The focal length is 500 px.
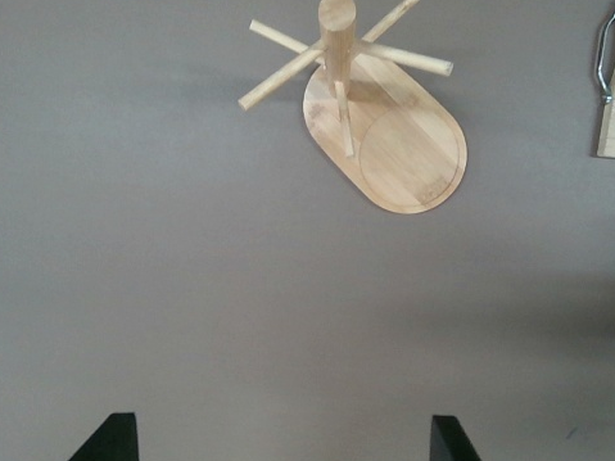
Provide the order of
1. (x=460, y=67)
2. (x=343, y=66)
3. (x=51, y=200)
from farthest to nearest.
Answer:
(x=51, y=200) → (x=460, y=67) → (x=343, y=66)

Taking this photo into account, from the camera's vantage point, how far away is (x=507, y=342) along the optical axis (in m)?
0.624

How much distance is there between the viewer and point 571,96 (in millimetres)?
591

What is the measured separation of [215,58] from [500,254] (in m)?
0.424

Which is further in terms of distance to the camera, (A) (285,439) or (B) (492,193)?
(A) (285,439)

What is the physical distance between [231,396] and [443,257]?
33.0 centimetres

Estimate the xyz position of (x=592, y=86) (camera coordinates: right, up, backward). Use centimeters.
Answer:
(33.7, 17.0, -58.8)

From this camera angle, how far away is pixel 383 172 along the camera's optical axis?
0.606 metres

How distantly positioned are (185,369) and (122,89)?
1.193 feet

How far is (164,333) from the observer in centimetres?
64.8

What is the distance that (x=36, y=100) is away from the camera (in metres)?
0.628

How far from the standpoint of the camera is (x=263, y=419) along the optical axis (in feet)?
2.141

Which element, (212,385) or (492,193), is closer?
(492,193)

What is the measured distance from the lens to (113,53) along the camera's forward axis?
2.026 ft

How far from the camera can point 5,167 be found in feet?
2.094

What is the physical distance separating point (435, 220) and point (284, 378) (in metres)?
0.282

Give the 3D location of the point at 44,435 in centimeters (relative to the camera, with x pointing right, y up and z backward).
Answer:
(-36.2, -28.3, -67.2)

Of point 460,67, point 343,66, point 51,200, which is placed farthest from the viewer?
point 51,200

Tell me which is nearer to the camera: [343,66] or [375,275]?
[343,66]

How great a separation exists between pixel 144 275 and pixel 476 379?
1.478 ft

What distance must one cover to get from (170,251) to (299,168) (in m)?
0.196

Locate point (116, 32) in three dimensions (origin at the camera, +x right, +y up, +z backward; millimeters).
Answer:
(-231, 239, -615)

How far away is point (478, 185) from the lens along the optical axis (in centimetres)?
60.8
